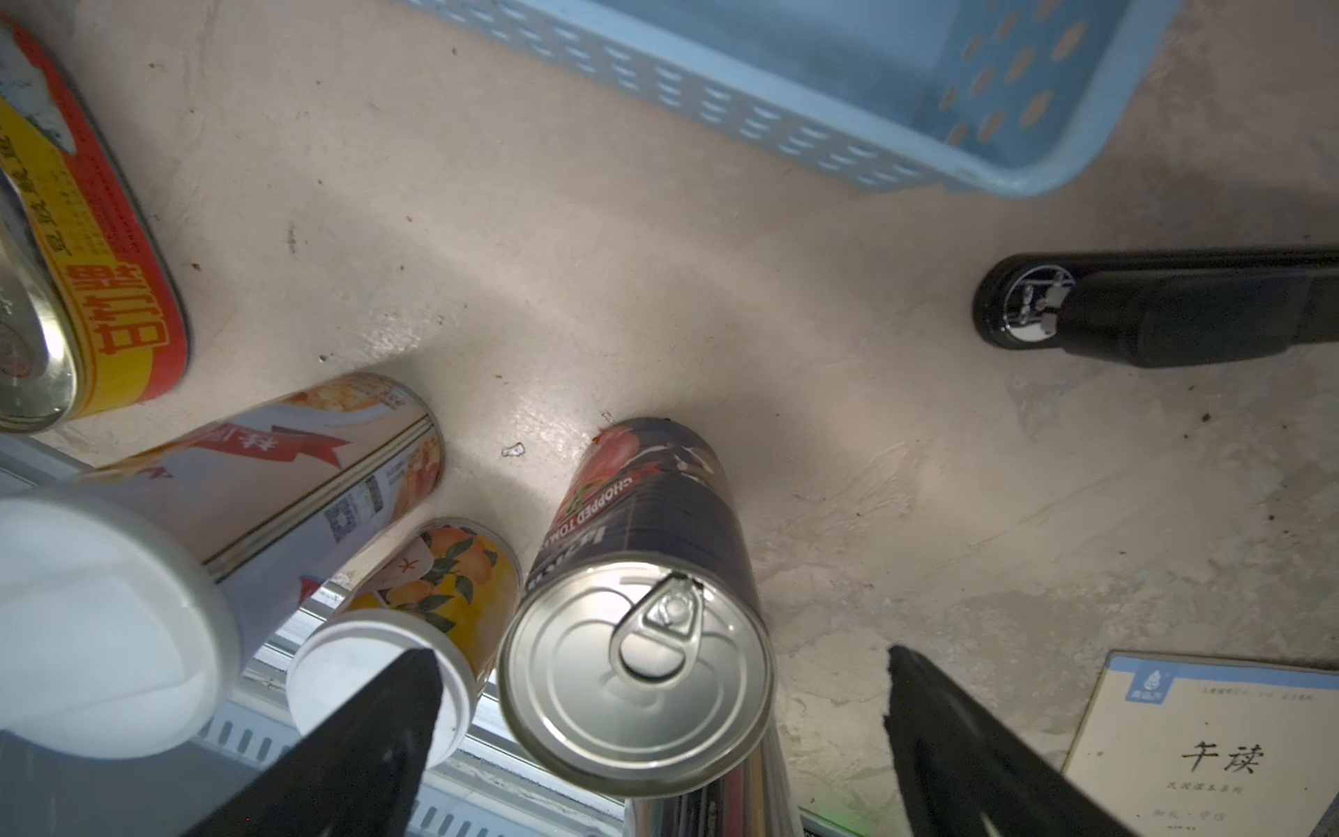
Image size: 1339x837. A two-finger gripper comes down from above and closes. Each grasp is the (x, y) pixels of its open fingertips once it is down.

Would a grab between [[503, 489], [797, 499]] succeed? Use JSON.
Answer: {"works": false, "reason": "slips"}

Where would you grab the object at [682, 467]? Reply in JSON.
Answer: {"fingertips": [[504, 598], [781, 616]]}

